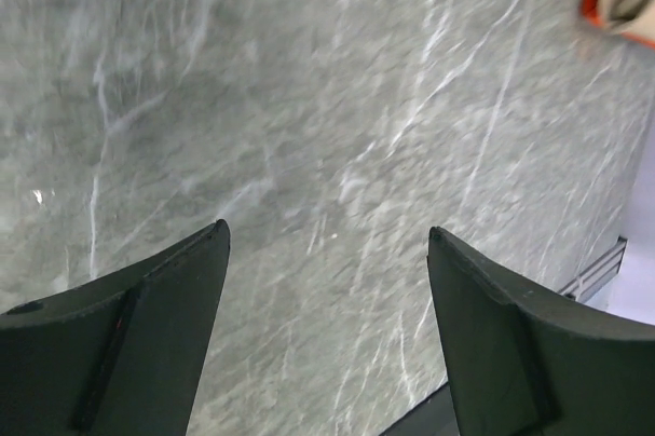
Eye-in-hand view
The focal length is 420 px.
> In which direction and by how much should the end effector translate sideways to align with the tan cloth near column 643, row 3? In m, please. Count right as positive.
0.243
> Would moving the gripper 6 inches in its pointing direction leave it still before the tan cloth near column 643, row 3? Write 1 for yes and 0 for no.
1
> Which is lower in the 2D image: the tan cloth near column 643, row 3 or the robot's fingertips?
the robot's fingertips
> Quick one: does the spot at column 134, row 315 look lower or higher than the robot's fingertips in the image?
lower
